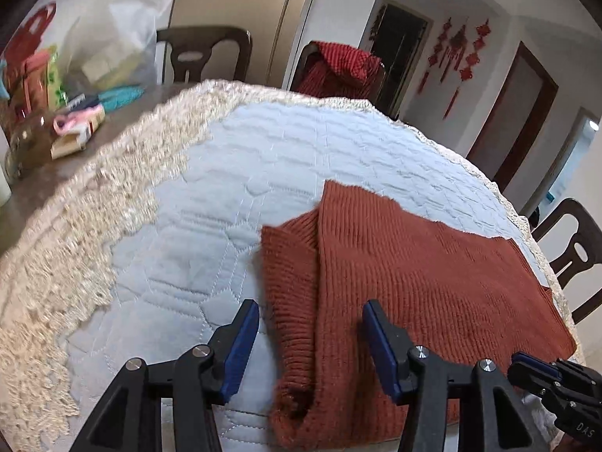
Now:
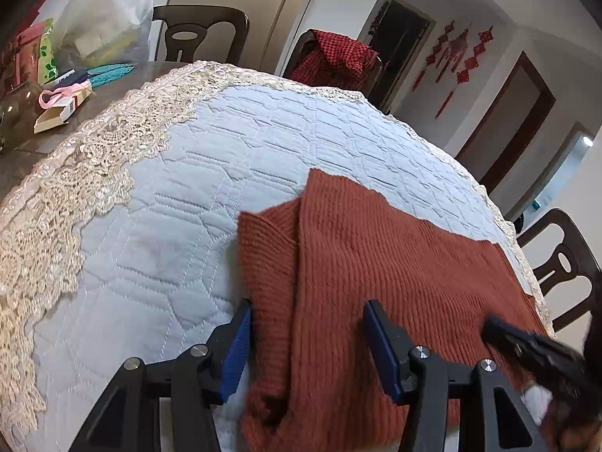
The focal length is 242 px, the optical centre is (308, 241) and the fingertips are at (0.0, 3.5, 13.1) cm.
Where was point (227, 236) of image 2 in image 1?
[252, 248]
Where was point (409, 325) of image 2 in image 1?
[426, 322]
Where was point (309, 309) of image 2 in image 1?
[331, 311]
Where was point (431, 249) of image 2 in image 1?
[445, 249]
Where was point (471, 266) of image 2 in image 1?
[486, 263]
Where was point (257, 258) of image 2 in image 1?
[280, 267]
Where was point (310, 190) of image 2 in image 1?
[326, 201]
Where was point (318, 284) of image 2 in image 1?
[338, 288]
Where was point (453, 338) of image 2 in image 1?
[470, 333]
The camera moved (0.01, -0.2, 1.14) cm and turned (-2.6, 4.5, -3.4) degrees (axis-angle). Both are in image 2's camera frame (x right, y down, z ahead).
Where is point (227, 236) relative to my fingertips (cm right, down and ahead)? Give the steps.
In image 1: (252, 248)
Lens distortion: small
With the camera's turn undone = (252, 248) rotated by (2.6, -4.5, 3.4) degrees = (232, 233)
Shift in x = 232 - 227 = 5 px, too small to triangulate
Depth ≈ 14.5 cm
Right of the camera ≈ -5.1 cm
Down from the camera ≈ -0.3 cm
Offset = (right, down, depth) - fingertips = (-5.1, -0.3, 14.5) - (0.0, 3.5, 13.1) = (-5.1, -3.8, 1.4) cm
Would the fingertips close on that exact spot? no
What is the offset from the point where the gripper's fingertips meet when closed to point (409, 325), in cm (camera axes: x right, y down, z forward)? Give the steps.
In image 1: (426, 322)
Lens distortion: too large to triangulate
Depth ≈ 12.9 cm
Right of the camera ≈ 6.0 cm
Down from the camera ≈ 5.0 cm
Offset = (right, down, depth) - fingertips = (6.0, 5.0, 12.9) - (0.0, 3.5, 13.1) = (6.0, 1.5, -0.2) cm
Would the fingertips close on that exact spot? no
